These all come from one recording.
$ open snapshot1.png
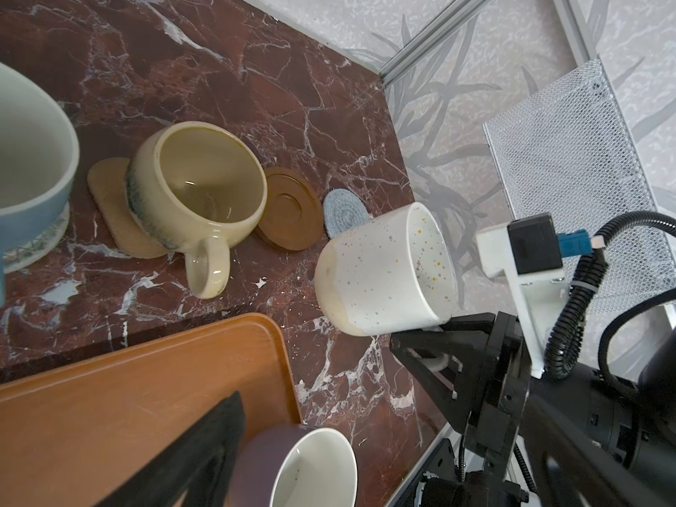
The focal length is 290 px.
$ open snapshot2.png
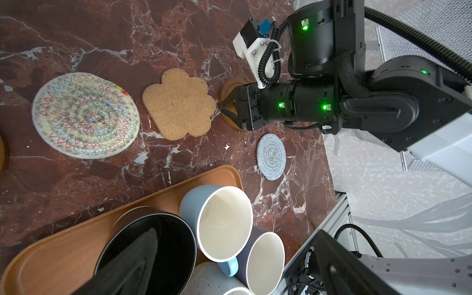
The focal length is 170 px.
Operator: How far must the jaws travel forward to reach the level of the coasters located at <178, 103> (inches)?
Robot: 9.0
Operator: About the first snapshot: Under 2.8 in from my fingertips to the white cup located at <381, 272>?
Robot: No.
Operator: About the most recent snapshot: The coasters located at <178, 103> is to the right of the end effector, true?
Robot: No.
